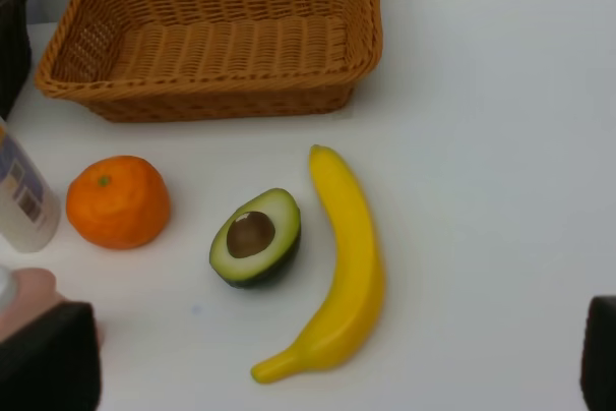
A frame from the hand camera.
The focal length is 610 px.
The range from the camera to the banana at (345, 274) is 41 cm.
